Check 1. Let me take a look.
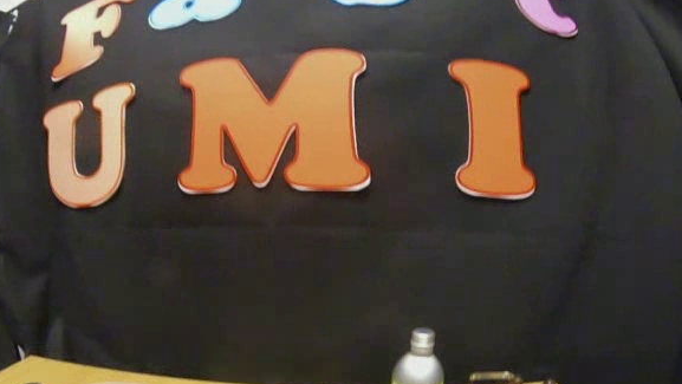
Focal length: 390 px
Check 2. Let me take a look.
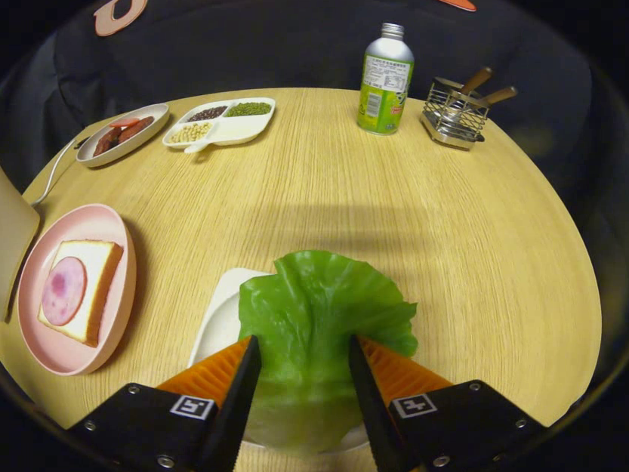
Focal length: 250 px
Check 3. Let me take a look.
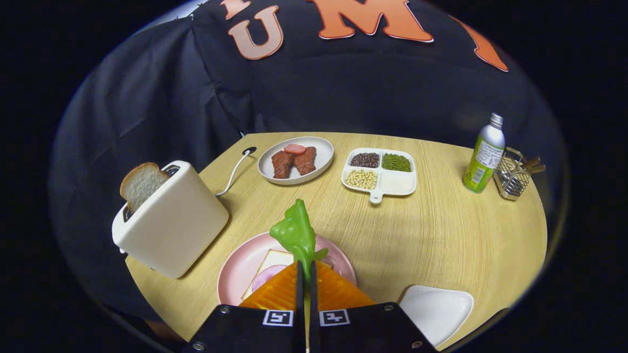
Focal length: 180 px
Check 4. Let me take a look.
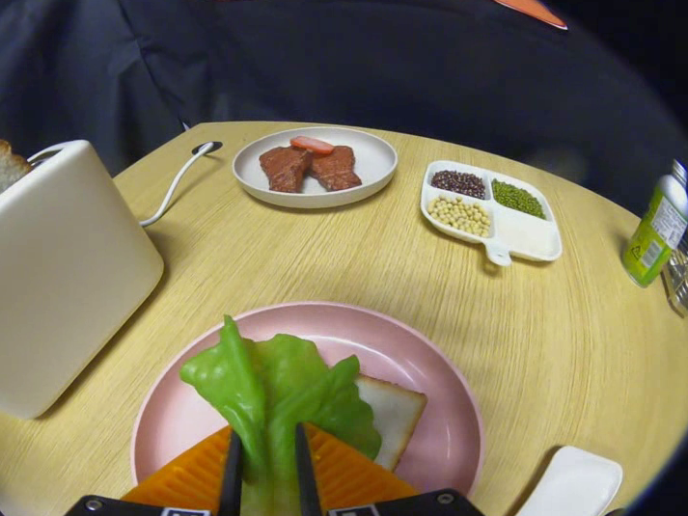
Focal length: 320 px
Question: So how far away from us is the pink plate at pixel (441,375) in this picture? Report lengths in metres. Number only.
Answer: 0.171

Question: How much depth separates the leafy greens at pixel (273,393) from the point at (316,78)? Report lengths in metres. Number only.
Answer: 0.479

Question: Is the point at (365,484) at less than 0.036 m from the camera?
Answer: No

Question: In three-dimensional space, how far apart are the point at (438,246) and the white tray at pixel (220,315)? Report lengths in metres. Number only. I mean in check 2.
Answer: 0.192

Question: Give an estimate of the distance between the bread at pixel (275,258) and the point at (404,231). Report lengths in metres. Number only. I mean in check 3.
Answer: 0.210

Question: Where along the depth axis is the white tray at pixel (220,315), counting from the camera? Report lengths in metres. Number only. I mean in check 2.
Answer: 0.158

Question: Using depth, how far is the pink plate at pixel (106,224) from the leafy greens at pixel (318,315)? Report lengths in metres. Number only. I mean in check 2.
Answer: 0.233

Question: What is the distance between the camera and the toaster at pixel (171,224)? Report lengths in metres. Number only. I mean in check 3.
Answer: 0.213

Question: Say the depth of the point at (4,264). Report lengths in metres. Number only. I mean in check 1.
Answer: 0.793

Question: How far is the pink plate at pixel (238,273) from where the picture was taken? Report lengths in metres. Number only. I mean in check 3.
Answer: 0.223

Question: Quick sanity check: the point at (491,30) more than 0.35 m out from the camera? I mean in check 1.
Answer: Yes

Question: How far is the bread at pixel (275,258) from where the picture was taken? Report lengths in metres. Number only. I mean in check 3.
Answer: 0.232

